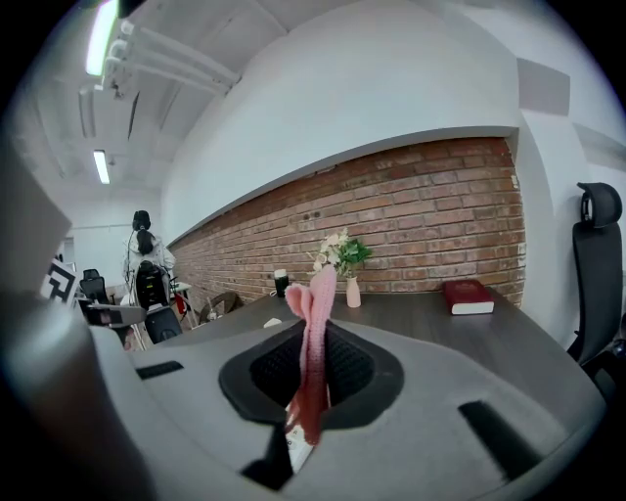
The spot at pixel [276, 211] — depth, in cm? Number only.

94.6

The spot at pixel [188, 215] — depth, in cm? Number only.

151.5

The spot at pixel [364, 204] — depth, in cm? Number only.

67.8

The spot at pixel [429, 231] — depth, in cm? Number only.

54.7

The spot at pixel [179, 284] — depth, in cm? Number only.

140.0

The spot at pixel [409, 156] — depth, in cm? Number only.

54.6

